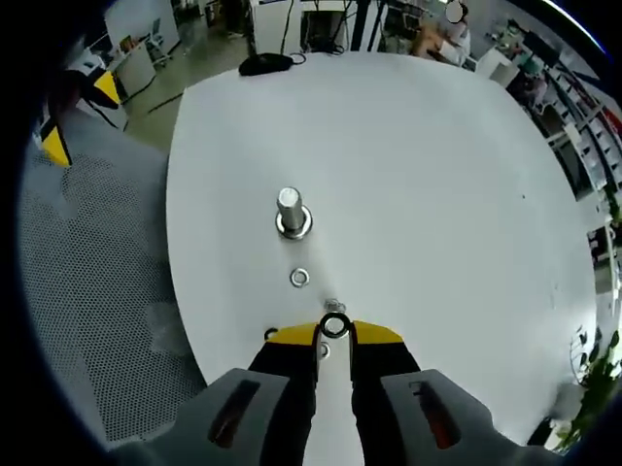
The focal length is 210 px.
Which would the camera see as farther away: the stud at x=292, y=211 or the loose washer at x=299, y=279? the loose washer
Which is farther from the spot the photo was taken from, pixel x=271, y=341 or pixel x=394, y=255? pixel x=394, y=255
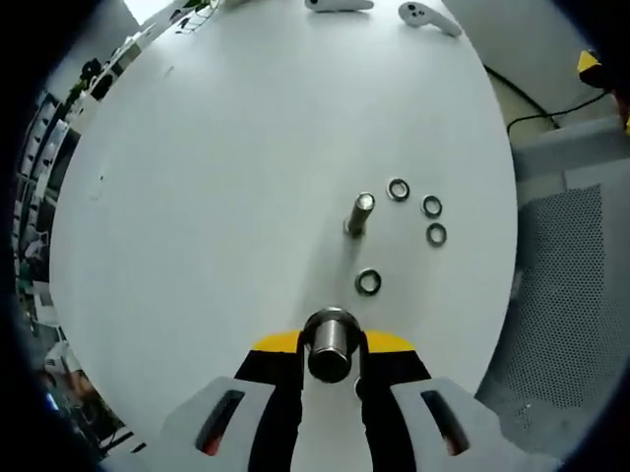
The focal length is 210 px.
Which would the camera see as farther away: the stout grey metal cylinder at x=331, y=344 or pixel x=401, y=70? pixel x=401, y=70
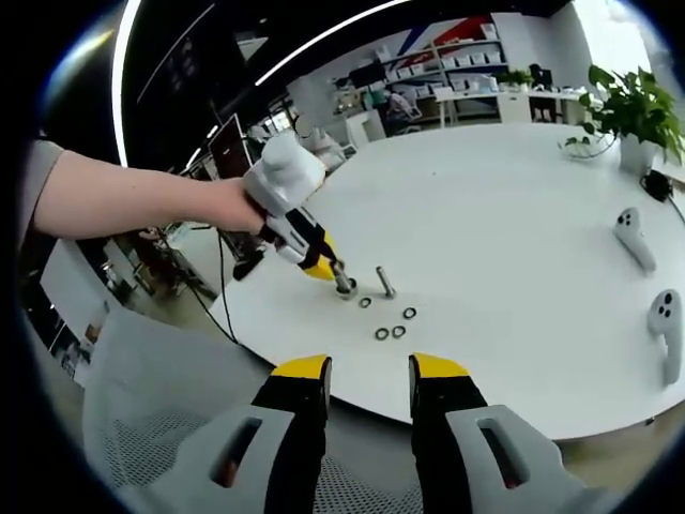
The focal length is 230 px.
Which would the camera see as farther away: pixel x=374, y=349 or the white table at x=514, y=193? the white table at x=514, y=193
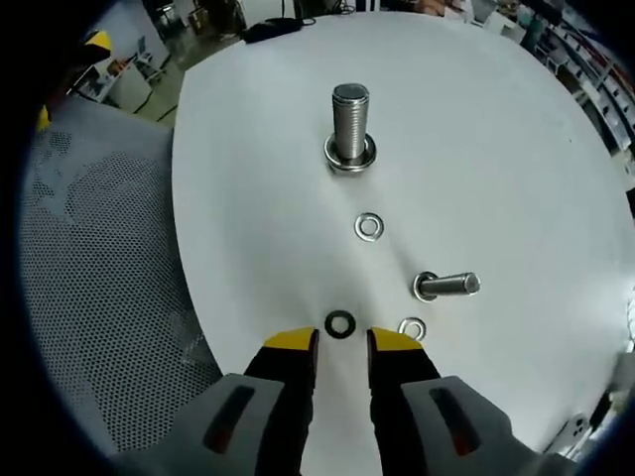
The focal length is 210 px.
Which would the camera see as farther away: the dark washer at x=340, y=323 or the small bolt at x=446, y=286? the dark washer
